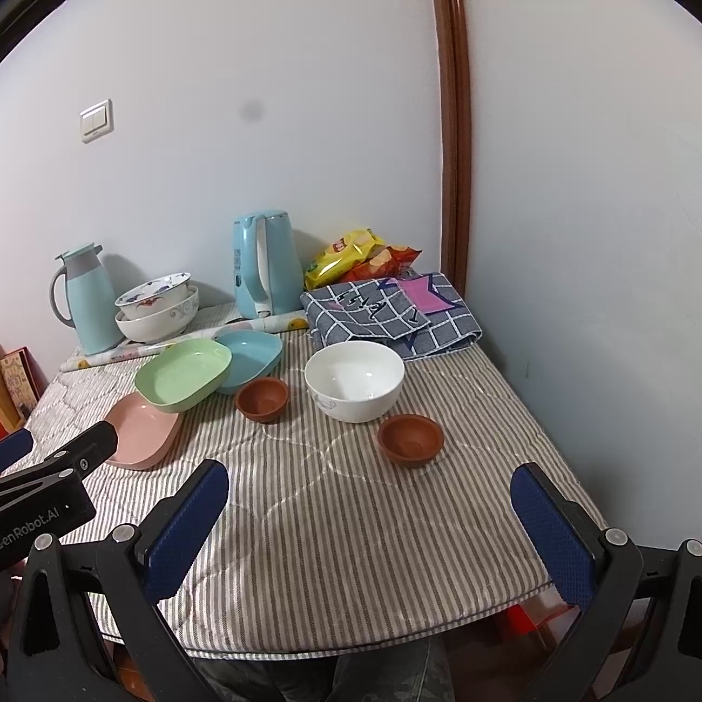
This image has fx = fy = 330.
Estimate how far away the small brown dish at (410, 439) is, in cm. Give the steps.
Physical span ≈ 7.2 cm
Edge pixels: (378, 440), (443, 440)
Apparent span = 443 - 378 = 65 px
Depth = focal length * physical span / apparent span = 330 * 7.2 / 65 = 36.6 cm
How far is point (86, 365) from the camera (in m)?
0.516
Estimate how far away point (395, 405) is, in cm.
43.6
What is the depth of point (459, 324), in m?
0.523
